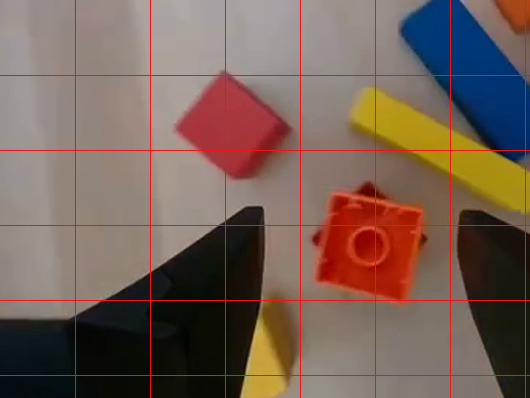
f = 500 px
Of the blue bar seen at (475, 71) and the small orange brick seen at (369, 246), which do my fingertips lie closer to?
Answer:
the small orange brick
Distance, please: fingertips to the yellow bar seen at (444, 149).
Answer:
88 mm
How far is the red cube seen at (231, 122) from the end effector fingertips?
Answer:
90 mm
